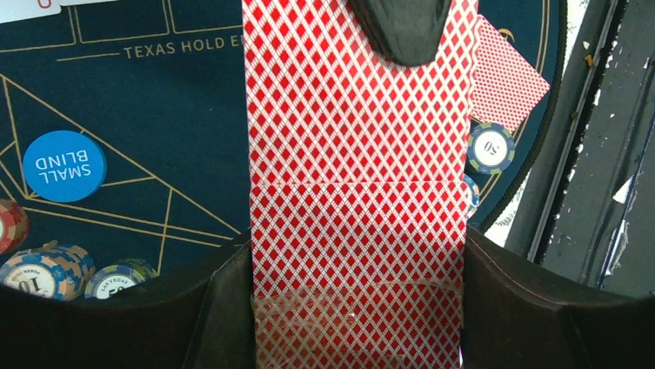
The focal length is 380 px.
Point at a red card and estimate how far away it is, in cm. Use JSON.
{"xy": [511, 88], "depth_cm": 31.2}
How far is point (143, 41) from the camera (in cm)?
26.9
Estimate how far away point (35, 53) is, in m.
0.258
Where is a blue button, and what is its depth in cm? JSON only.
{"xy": [65, 164], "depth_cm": 25.7}
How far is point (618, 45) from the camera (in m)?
0.335
